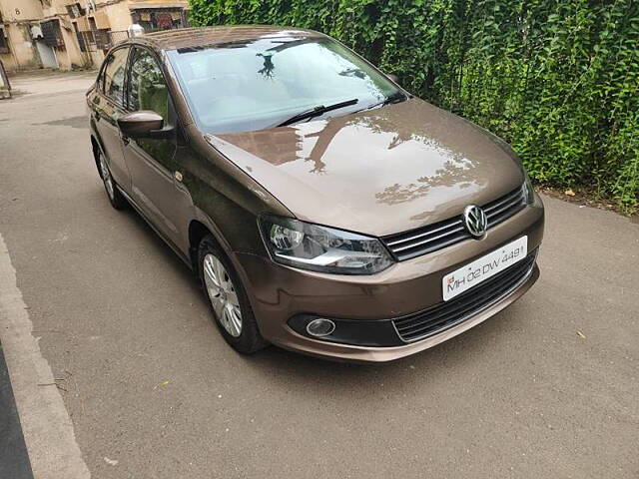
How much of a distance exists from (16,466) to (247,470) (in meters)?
1.05

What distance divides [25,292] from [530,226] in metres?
3.47

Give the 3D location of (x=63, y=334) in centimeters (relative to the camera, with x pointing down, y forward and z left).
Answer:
(60, 306, 161)

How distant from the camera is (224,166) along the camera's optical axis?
2453 mm

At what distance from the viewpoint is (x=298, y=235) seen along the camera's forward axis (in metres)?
2.10

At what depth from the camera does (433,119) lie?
9.77 feet

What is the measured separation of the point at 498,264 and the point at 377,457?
1.05 metres

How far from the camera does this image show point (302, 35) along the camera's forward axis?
12.0 feet

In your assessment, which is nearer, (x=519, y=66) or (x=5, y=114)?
(x=519, y=66)

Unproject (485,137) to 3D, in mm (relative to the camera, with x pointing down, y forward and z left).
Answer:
(-595, 2836, -967)

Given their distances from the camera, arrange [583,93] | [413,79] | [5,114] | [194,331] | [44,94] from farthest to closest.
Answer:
[44,94] > [5,114] > [413,79] > [583,93] > [194,331]

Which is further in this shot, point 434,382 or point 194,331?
point 194,331

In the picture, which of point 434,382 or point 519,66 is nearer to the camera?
point 434,382

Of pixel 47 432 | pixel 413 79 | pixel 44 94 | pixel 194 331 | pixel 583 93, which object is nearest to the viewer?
pixel 47 432

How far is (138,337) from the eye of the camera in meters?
2.98

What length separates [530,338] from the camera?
2.69m

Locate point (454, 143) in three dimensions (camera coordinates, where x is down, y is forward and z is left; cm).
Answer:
(-52, 265, -74)

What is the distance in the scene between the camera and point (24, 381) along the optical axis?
2.70 metres

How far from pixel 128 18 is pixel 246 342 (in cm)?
2256

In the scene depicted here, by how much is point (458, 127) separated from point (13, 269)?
3.59 m

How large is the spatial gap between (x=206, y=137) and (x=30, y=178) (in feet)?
15.5

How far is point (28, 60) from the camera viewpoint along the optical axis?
3147 cm

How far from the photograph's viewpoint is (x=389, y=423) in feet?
7.36
